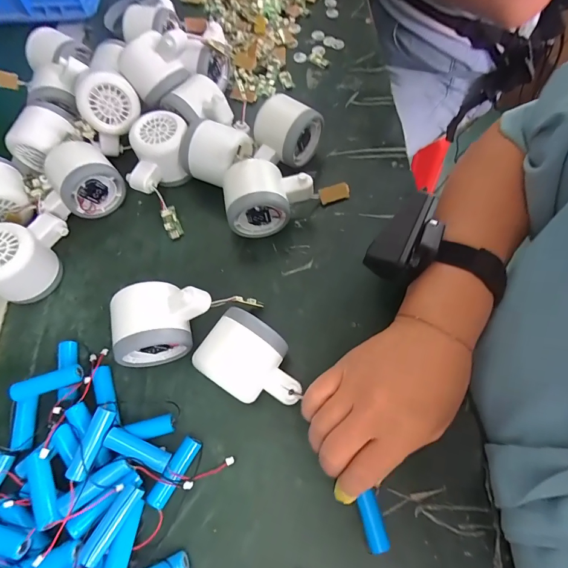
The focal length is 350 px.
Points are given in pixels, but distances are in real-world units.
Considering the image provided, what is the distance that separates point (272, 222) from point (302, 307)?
88 millimetres

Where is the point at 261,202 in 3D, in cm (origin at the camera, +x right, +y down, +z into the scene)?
(-2.0, -7.2, 30.9)

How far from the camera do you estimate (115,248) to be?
35.1 centimetres

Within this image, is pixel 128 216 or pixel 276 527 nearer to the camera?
pixel 276 527

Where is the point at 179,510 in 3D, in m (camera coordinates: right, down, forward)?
(-0.079, 0.171, 0.261)

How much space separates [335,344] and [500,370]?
12.6 cm

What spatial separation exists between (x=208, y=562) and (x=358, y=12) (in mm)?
637

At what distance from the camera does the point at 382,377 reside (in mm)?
231

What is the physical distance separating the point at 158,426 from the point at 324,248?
215mm

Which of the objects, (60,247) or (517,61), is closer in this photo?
(60,247)

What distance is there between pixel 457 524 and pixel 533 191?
0.251 meters

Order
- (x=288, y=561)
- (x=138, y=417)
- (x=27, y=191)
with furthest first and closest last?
(x=27, y=191), (x=138, y=417), (x=288, y=561)

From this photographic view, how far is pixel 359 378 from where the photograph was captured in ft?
0.770

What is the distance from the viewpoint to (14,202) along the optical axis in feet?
1.080

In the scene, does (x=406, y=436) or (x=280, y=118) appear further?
(x=280, y=118)

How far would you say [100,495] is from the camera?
24.3 cm

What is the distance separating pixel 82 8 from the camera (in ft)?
1.556

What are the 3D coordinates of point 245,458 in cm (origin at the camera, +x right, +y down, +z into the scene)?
(-3.1, 13.7, 27.3)

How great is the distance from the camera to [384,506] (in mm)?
256

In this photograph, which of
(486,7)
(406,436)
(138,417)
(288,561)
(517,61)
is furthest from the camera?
(517,61)

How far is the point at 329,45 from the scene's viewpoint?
18.25 inches

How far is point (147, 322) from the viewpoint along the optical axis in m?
0.276

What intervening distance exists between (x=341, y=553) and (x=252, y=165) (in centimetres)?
31.9
